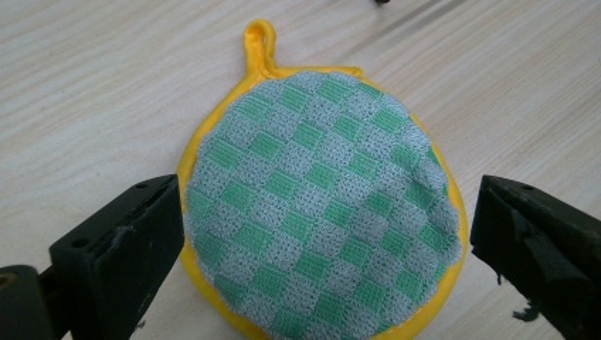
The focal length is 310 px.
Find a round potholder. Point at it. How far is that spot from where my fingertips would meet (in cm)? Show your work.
Where the fingertips would meet: at (326, 190), depth ≈ 11.4 cm
Round potholder: at (326, 230), depth ≈ 11.5 cm
Forward = object depth − fingertip depth = 11.5 − 11.4 = 0.1 cm
Right of the fingertips ≈ 0.0 cm
Down from the fingertips ≈ 1.5 cm
Total distance = √(forward² + right² + down²) = √(0.1² + 0.0² + 1.5²) = 1.5 cm
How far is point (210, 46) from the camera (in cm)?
15.3
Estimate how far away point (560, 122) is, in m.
0.163
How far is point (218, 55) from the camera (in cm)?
15.2
